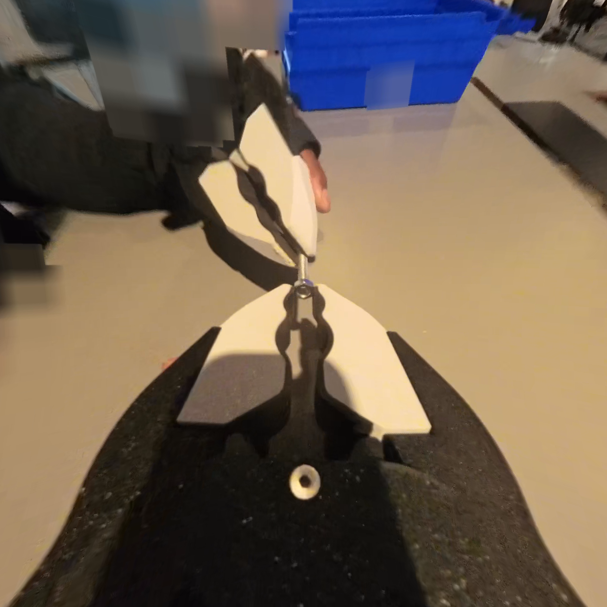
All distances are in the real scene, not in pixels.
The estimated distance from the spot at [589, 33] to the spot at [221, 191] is 223 inches.
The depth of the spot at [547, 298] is 9 inches.
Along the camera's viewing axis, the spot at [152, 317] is 8 inches out.
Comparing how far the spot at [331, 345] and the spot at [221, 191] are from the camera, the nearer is the spot at [331, 345].
